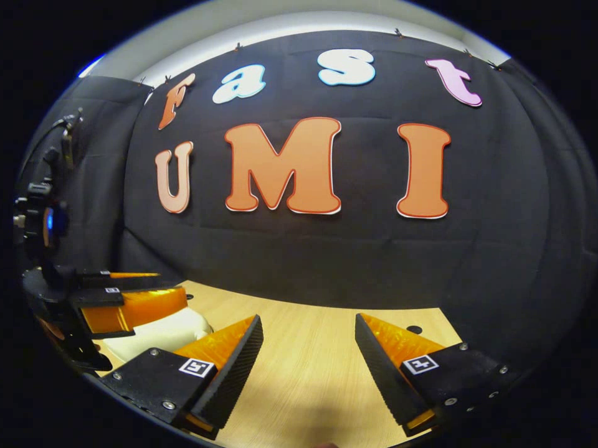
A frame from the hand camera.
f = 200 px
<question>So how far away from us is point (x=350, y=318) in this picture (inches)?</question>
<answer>22</answer>
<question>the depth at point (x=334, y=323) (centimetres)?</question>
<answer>54</answer>
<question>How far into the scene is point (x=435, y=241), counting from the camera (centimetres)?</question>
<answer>47</answer>
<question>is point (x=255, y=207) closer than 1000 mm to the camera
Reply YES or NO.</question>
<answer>YES.</answer>
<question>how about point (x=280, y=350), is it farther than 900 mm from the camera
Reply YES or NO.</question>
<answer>NO.</answer>
